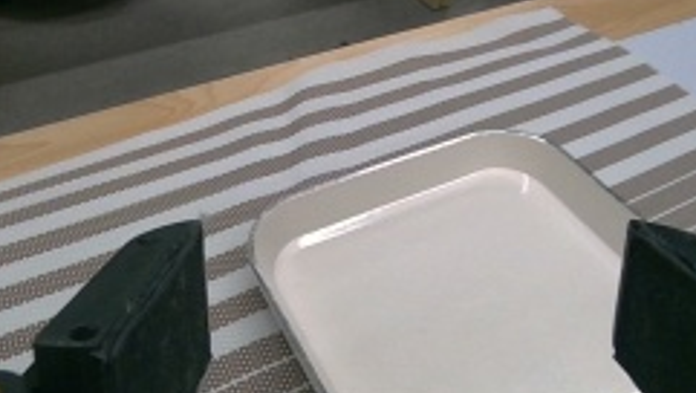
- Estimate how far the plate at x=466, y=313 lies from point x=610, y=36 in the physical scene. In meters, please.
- ~0.275 meters
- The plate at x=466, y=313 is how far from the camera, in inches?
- Roughly 9.4 inches from the viewpoint.
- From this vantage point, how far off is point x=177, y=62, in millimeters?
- The camera is 1449 millimeters from point x=177, y=62.
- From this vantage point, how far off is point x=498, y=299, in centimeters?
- It's roughly 24.4 centimeters from the lens.
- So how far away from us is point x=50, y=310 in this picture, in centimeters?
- It's about 23.6 centimeters away.
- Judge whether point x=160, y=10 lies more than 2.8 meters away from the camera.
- No.
